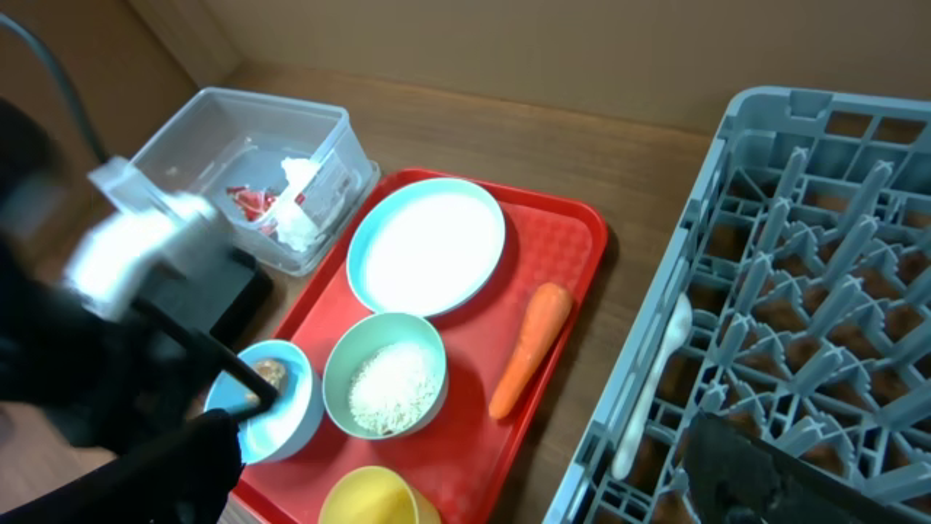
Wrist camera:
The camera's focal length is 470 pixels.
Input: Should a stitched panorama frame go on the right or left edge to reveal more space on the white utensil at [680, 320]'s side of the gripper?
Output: right
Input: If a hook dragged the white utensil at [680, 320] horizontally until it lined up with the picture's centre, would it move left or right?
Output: left
